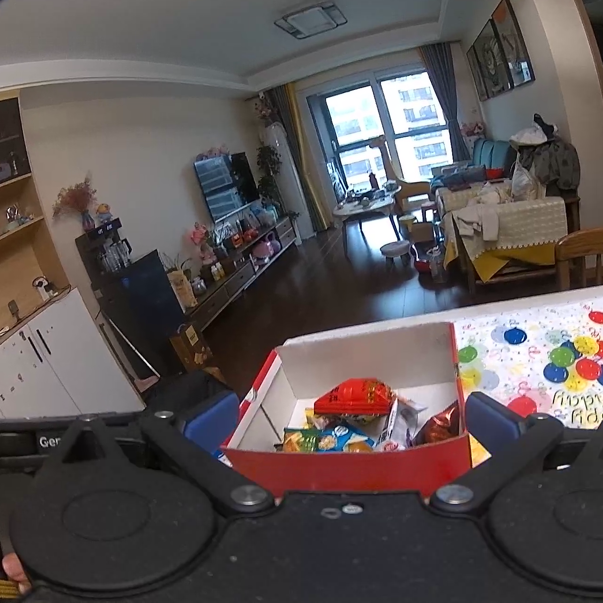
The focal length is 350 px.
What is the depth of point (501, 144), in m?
2.817
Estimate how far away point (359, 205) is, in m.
3.561
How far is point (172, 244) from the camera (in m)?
2.705
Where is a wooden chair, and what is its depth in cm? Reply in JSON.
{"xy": [590, 242], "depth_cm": 80.2}
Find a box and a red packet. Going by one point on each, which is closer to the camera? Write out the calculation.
Box: pixel (352, 467), depth: about 32.2 cm
Red packet: pixel (354, 397), depth: about 44.3 cm
Comparison: 32.2 < 44.3
Answer: box
